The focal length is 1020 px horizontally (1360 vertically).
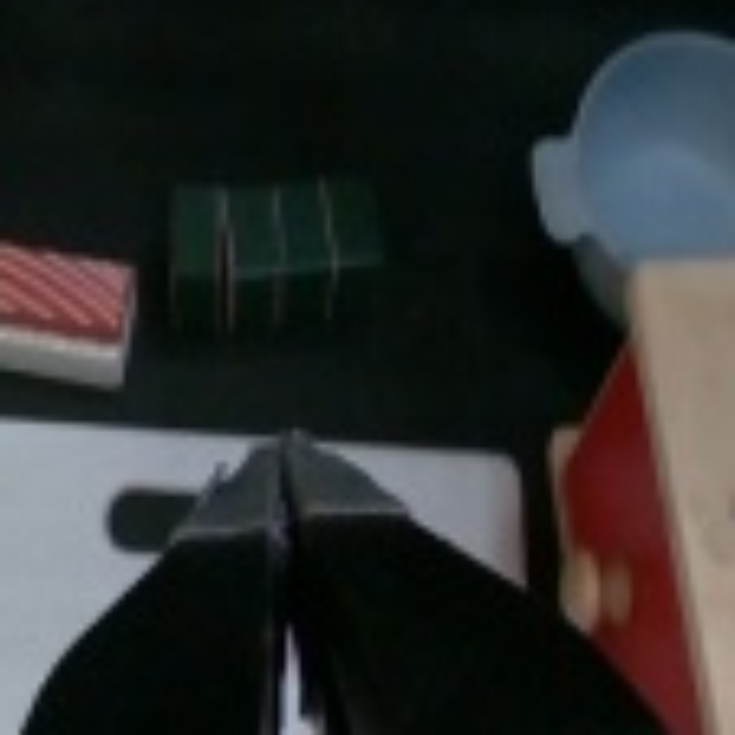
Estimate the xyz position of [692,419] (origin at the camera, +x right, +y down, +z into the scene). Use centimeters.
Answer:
(9.9, 1.2, 33.1)

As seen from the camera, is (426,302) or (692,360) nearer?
(692,360)

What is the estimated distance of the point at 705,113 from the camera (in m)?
0.516

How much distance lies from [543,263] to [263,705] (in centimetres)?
41.8

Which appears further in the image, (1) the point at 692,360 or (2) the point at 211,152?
(2) the point at 211,152

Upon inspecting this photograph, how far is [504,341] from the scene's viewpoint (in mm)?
467

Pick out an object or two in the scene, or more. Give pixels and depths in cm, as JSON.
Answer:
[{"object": "red-and-white toy", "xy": [35, 302], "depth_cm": 42.0}, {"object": "green block", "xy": [276, 243], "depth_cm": 44.3}]

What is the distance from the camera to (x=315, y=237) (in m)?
0.446

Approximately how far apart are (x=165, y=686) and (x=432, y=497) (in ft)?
1.162

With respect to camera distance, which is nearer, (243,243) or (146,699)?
(146,699)

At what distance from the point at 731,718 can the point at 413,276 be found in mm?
222

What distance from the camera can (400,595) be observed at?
0.097m

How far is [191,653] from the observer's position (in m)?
0.088

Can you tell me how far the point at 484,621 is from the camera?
0.093 metres

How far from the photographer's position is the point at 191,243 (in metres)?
0.436

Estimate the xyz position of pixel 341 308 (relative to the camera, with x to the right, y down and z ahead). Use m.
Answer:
(-0.013, -0.020, 0.457)

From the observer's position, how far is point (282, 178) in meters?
0.489

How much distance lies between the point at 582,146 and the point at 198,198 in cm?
17.8
